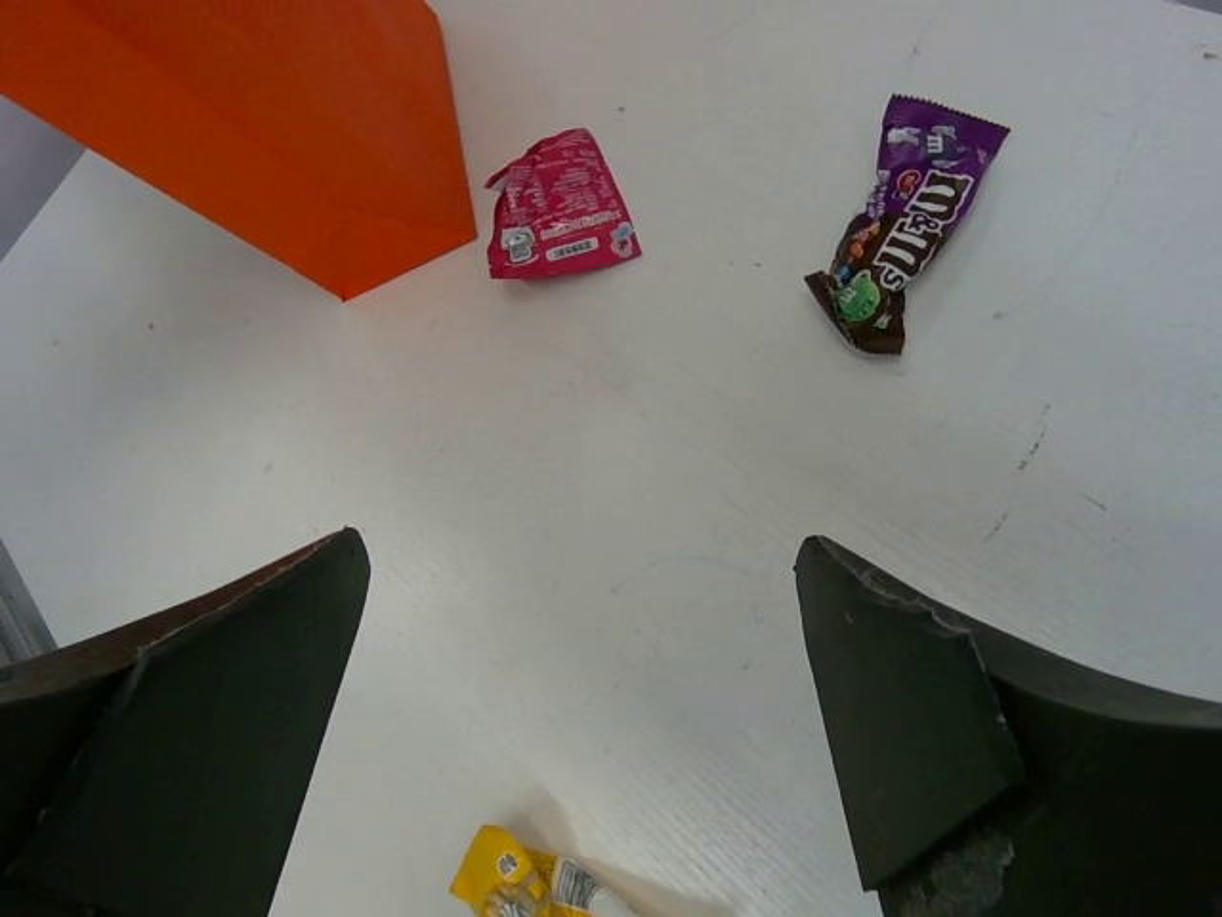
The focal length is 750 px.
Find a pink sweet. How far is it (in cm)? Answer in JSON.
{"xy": [560, 207], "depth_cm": 45.4}
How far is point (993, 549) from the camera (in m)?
0.328
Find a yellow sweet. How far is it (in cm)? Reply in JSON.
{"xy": [514, 883], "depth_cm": 33.1}
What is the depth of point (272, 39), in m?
0.362
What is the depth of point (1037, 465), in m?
0.331
